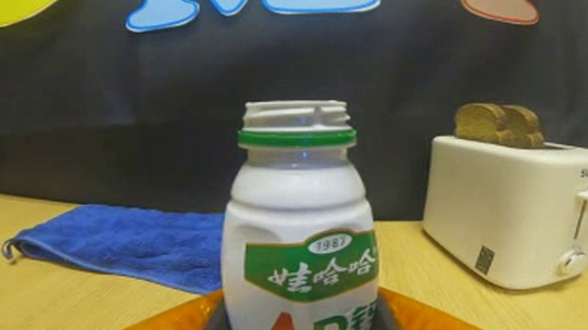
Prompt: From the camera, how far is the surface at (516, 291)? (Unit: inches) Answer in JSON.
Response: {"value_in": 9.2}

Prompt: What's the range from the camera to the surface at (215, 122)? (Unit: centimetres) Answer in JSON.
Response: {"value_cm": 42.6}

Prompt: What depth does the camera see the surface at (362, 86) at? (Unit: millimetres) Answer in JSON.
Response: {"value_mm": 404}

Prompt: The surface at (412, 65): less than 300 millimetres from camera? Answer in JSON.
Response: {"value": false}

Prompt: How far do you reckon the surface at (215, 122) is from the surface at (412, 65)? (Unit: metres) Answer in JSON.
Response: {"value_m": 0.274}

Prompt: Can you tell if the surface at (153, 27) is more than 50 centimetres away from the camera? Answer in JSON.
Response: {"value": false}

